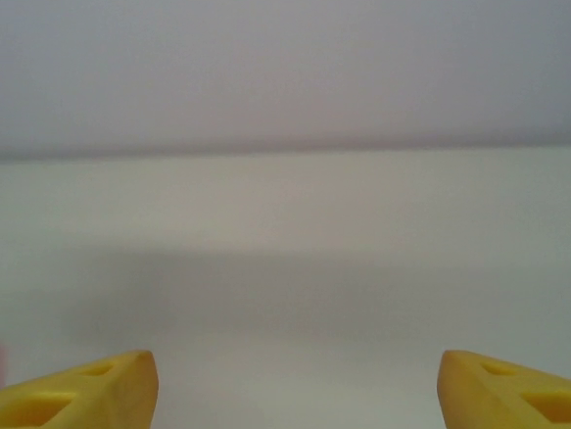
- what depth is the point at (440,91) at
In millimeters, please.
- 515 mm.
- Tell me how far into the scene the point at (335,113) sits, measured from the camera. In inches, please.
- 22.6 in.
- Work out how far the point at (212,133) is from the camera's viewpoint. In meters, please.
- 0.654 m.
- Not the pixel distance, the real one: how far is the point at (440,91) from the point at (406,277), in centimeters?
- 27.1 cm.
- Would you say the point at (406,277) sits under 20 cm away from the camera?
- No.
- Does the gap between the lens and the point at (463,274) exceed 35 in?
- No.
